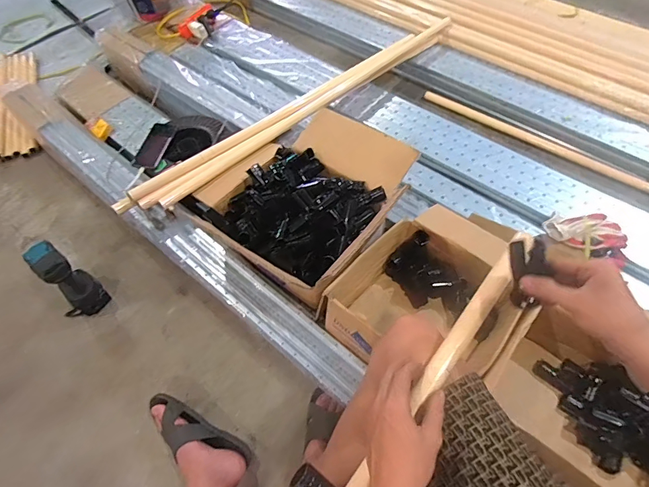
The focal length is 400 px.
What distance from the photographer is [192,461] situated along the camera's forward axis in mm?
796

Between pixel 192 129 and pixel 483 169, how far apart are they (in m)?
0.841

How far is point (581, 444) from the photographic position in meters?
0.756

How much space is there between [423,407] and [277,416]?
525 mm

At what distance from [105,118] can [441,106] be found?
1161 millimetres

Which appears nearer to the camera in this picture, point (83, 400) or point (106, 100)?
point (83, 400)

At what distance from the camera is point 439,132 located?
1234 mm

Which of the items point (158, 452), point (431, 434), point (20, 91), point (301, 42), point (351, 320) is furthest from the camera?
point (301, 42)

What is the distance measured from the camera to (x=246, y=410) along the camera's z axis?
0.910 m

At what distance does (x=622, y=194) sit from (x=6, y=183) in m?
1.954

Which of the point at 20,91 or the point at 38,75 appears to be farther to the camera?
the point at 38,75

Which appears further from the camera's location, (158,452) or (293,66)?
(293,66)

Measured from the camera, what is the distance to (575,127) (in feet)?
4.012

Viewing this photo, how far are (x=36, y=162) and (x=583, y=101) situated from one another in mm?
1817

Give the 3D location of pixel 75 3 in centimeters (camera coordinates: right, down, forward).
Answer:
(-115.8, -111.2, 186.1)

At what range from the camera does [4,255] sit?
113.7 centimetres

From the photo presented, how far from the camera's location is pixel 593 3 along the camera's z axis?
176.3 centimetres

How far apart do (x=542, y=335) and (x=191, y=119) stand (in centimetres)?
107.0

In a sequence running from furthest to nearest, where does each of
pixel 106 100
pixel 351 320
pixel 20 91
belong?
pixel 106 100 → pixel 20 91 → pixel 351 320

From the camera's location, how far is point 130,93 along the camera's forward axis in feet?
4.660

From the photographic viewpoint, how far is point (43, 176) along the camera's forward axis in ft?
4.345

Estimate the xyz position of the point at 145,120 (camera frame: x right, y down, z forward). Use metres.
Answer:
(-0.593, -0.405, 1.326)

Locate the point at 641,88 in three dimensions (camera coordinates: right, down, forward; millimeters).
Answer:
(969, -472, 1226)
